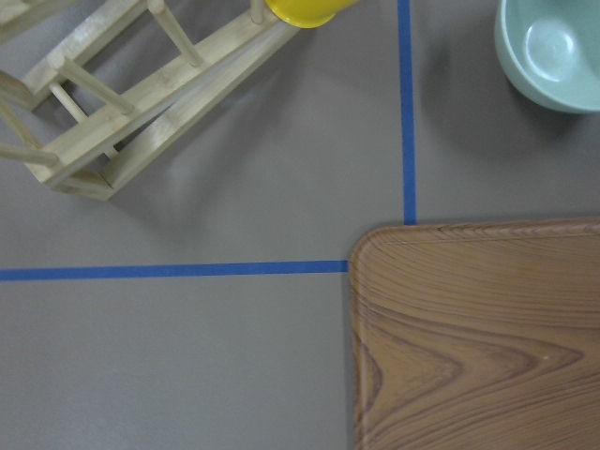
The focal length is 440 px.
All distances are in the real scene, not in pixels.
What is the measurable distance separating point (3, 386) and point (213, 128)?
28.3 cm

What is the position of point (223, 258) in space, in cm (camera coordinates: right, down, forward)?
(-6.5, 2.6, 36.6)

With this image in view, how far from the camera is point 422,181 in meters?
0.36

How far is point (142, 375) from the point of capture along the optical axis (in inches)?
14.37

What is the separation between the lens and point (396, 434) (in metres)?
0.35

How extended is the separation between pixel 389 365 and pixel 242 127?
9.05 inches

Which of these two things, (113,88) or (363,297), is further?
(113,88)

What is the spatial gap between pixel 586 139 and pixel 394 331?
0.23 metres

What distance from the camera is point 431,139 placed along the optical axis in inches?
14.31

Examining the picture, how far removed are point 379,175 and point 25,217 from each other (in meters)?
0.30

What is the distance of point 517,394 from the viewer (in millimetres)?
346

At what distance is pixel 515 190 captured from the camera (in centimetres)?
36.0

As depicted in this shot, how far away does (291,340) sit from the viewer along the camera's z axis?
36.2 cm

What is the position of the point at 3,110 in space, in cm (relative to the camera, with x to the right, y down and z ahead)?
(-20.3, -8.0, 29.6)

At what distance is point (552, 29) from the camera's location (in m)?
0.35

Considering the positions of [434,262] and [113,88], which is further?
[113,88]

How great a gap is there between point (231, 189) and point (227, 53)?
10.9 centimetres

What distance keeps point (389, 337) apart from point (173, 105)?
0.26m

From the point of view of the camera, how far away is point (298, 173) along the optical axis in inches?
14.41

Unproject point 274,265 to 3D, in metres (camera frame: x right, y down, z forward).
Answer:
(-0.022, 0.032, 0.365)
